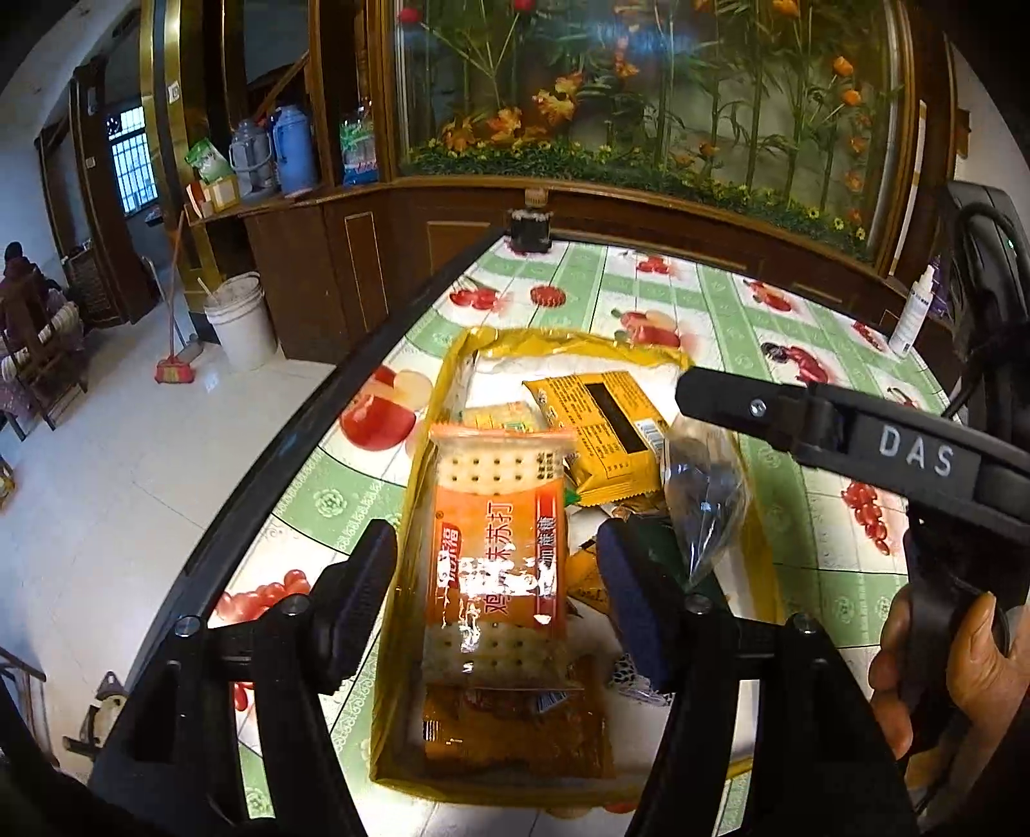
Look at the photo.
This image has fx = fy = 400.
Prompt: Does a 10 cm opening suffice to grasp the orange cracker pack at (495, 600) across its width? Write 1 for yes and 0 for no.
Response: 1

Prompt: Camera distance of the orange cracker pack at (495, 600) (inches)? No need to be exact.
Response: 6 in

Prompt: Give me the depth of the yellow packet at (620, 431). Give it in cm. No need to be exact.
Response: 22 cm

